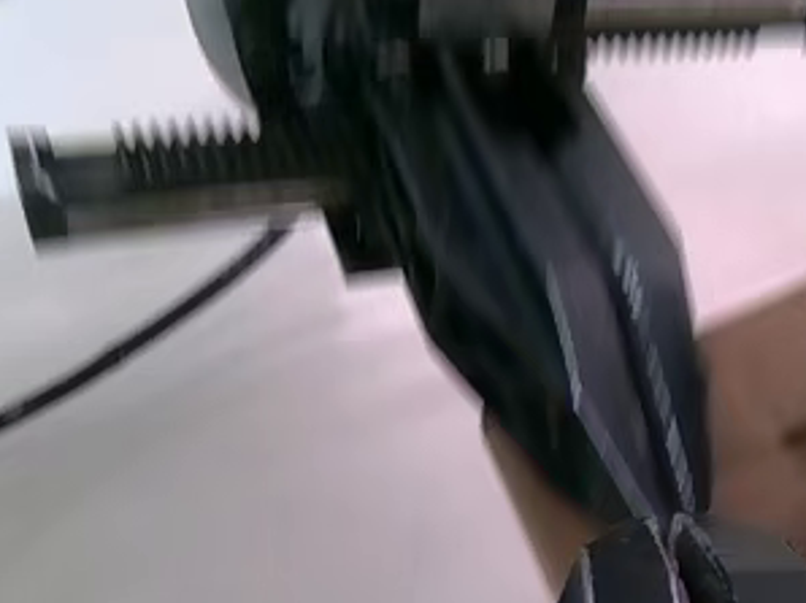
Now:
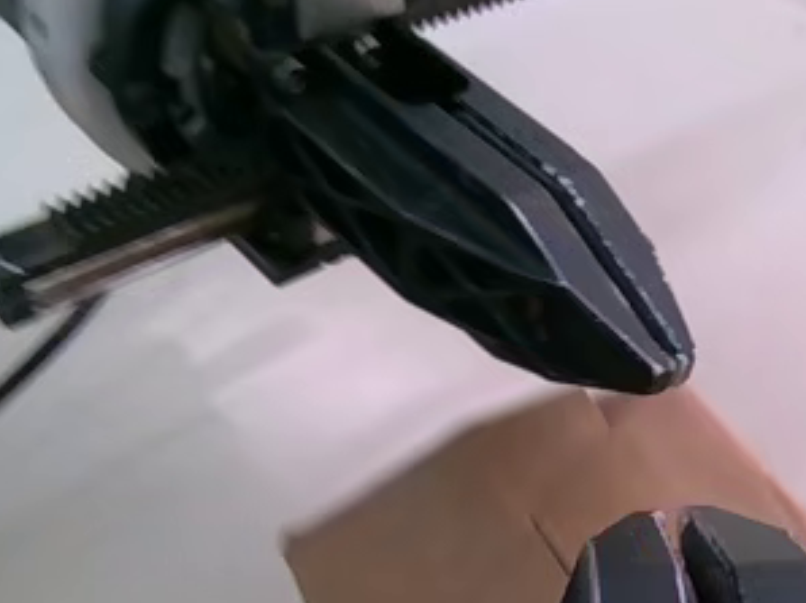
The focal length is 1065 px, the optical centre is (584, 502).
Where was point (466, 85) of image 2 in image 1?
moved
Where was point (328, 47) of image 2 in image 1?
moved
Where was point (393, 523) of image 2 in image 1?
hidden
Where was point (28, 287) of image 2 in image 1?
moved
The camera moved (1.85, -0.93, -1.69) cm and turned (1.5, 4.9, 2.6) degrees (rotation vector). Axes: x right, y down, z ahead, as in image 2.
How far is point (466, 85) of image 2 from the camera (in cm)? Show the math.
Match in image 1: it moved, so can't triangulate
Depth by eye ≈ 15.2 cm
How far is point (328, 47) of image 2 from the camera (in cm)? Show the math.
Match in image 1: it moved, so can't triangulate
Depth by eye ≈ 14.9 cm
